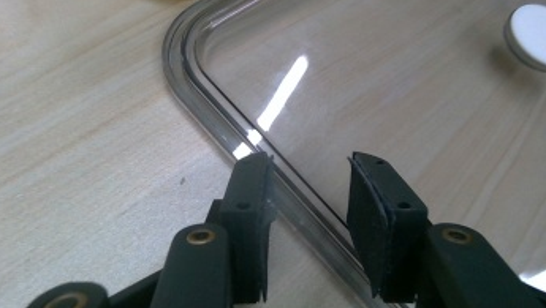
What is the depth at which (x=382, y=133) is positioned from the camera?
0.452 feet

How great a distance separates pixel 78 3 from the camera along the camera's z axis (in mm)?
129

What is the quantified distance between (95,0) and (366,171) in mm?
120

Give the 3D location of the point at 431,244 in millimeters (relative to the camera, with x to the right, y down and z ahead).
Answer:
(31, 18, 67)

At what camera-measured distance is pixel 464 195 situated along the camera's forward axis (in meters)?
0.135

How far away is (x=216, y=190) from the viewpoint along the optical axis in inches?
4.38

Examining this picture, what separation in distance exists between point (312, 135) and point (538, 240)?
0.100m

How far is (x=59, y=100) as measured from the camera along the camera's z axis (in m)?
0.111

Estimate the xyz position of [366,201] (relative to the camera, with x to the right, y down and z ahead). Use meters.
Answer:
(0.023, 0.012, 0.083)

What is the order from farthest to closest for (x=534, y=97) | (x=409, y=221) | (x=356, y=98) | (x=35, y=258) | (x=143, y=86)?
(x=534, y=97), (x=356, y=98), (x=143, y=86), (x=35, y=258), (x=409, y=221)

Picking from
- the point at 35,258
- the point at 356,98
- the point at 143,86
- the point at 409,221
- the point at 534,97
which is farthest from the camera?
the point at 534,97

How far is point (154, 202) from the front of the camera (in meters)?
0.105

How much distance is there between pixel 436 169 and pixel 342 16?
0.082 m

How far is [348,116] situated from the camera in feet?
0.450

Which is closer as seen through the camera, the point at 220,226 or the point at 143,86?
the point at 220,226

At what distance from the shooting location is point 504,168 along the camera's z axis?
0.146 meters

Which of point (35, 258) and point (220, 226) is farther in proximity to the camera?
point (35, 258)

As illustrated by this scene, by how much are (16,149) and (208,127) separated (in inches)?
2.26

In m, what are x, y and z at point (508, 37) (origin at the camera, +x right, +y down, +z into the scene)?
(0.118, -0.058, 0.170)

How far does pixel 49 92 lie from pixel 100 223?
0.048 m

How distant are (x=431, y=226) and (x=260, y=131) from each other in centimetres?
6.9

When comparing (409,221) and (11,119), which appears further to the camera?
(11,119)

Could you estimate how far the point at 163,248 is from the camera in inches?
3.94
